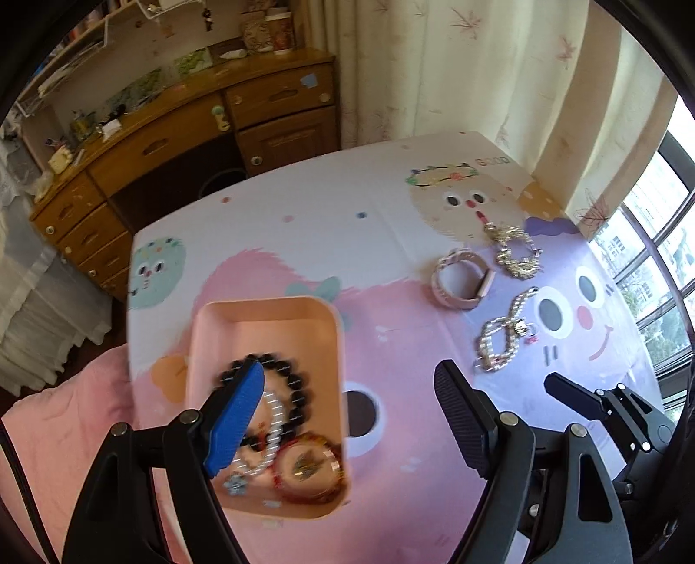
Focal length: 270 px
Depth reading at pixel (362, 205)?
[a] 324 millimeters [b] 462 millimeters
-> [a]
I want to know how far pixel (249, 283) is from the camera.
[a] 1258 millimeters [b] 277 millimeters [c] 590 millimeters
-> [b]
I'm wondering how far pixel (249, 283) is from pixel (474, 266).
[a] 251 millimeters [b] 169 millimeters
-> [a]
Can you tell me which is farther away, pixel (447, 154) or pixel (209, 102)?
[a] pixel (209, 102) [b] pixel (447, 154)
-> [a]
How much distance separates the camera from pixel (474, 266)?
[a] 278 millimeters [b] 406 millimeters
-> [a]
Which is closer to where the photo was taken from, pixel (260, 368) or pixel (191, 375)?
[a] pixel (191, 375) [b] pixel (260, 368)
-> [b]
